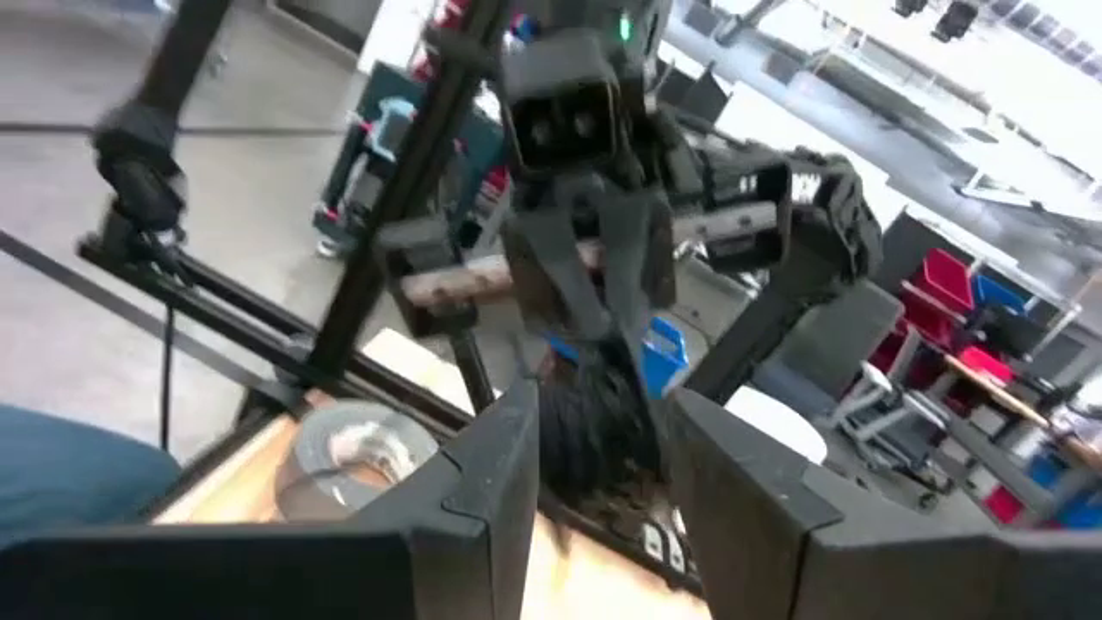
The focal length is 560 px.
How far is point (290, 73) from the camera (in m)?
4.909
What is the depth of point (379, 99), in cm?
224.3
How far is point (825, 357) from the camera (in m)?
2.770
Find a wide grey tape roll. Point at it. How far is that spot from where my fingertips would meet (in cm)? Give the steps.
Where the fingertips would meet: pixel (607, 408), depth ≈ 10.9 cm
Wide grey tape roll: pixel (353, 433), depth ≈ 49.6 cm
Forward = object depth − fingertip depth = 49.6 − 10.9 = 38.7 cm
Right of the fingertips ≈ -18.9 cm
Down from the fingertips ≈ 8.8 cm
Total distance = √(forward² + right² + down²) = √(38.7² + (-18.9)² + 8.8²) = 44.0 cm
